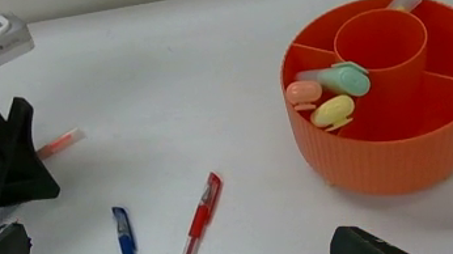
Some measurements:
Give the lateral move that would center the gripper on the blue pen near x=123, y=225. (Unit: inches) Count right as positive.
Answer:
-2.0
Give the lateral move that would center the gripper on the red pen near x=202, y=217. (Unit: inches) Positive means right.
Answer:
0.9
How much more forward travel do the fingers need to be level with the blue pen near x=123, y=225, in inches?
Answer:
7.5
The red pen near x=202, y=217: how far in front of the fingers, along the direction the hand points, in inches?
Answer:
7.2
